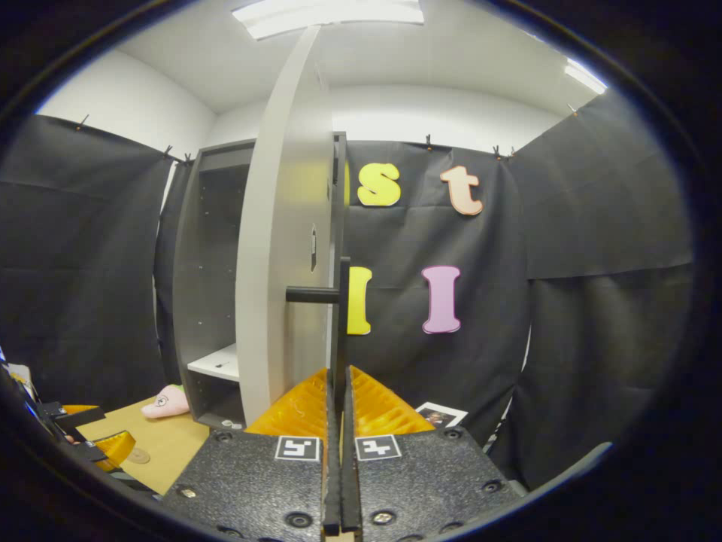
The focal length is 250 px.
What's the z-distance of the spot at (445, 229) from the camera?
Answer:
1046 millimetres
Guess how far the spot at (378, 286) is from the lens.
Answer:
993 millimetres
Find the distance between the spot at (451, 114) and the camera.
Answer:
1157 millimetres
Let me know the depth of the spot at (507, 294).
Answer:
984 millimetres
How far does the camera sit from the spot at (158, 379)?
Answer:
781 millimetres
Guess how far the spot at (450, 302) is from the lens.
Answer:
979 millimetres
